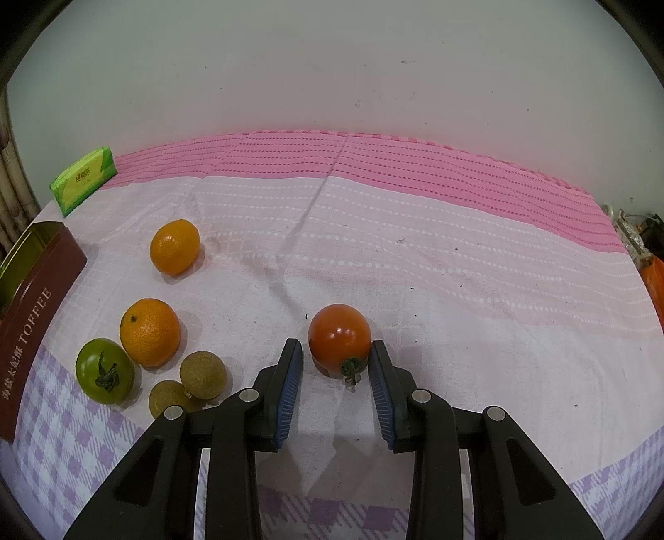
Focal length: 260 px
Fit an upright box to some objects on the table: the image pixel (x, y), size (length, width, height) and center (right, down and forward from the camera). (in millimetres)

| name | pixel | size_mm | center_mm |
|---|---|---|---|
| brown round fruit | [203, 374] | [21, 20, 19] | [-59, 50, 103] |
| red tomato | [340, 339] | [27, 26, 26] | [3, 34, 113] |
| orange citrus fruit | [150, 331] | [37, 28, 27] | [-97, 35, 111] |

